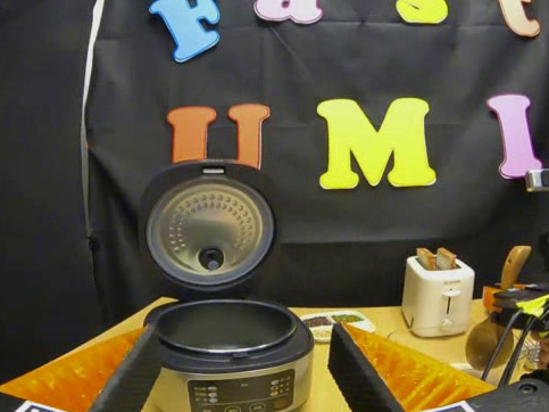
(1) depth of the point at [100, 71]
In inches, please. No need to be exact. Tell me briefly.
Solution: The z-distance from the camera to the point at [100, 71] is 41 inches.
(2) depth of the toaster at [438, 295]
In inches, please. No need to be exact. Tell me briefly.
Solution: The toaster at [438, 295] has a depth from the camera of 25 inches.
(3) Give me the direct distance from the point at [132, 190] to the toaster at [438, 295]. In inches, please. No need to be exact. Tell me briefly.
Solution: The estimated distance from the toaster at [438, 295] to the point at [132, 190] is 35 inches.
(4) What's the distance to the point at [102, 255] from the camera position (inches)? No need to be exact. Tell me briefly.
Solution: Along the camera's viewing axis, the point at [102, 255] is 43 inches out.
